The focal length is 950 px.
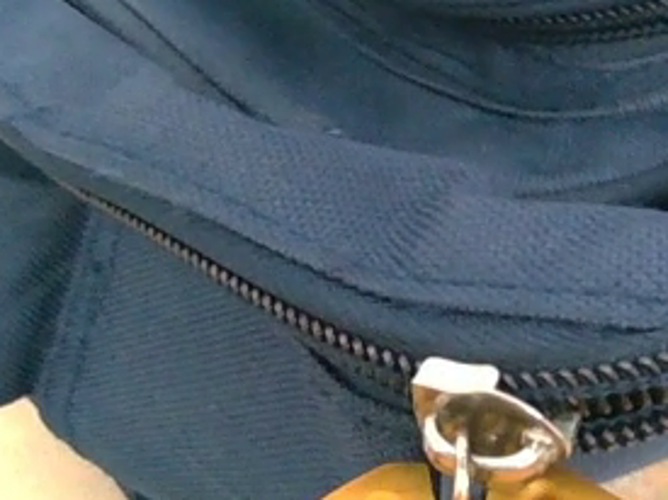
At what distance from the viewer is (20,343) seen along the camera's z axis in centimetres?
16.3

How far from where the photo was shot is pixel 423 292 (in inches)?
3.42

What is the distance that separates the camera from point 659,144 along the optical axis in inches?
4.77

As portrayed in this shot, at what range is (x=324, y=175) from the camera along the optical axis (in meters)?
0.10

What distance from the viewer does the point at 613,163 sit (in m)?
0.12

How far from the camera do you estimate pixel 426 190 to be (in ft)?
0.31

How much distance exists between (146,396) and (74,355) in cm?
1.8

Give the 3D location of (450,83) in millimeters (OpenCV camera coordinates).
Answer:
(17, -23, 131)

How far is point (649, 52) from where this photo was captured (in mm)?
118

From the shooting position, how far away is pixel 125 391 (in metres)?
0.15

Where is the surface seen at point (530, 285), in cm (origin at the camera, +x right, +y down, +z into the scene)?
(1.8, 0.3, 8.4)

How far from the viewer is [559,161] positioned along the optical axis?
126 millimetres

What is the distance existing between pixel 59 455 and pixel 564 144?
0.12m

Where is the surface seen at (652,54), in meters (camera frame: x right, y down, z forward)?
(0.042, -0.026, 0.119)
